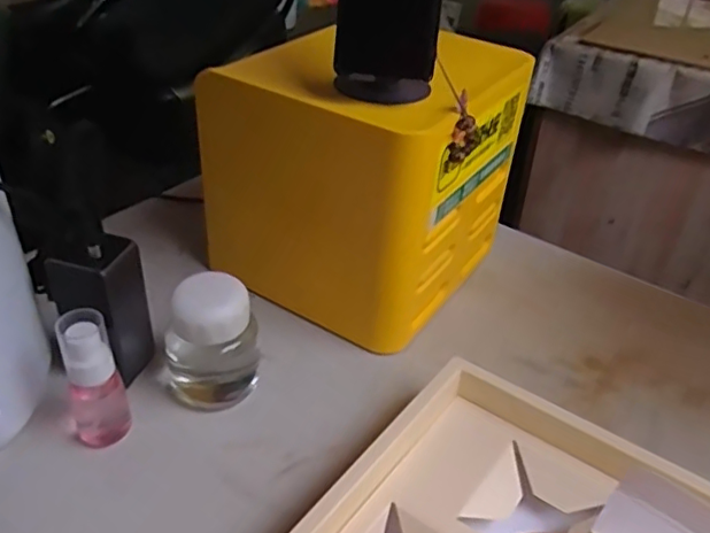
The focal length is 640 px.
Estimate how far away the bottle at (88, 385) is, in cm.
47.2
